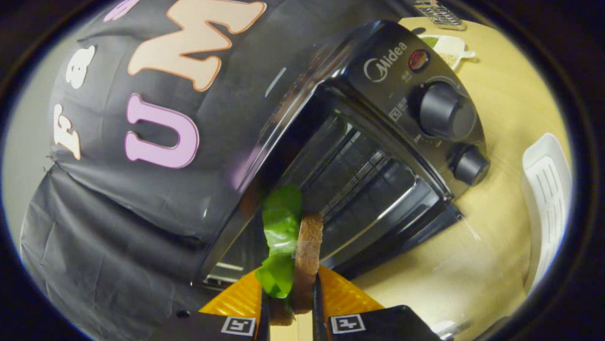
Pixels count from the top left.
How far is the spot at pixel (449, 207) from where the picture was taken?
15.3 centimeters.
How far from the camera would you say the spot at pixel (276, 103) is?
54.2 centimeters.
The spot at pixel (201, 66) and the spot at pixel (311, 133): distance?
53.4 centimeters.
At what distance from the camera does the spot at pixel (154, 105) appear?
44.4 centimeters.
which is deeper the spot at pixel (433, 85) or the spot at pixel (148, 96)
The spot at pixel (148, 96).
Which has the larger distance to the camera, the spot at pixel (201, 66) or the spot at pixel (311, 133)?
The spot at pixel (201, 66).
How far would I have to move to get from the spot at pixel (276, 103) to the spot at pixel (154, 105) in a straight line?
38.8 centimeters.
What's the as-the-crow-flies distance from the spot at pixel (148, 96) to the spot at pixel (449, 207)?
74.4 centimeters.
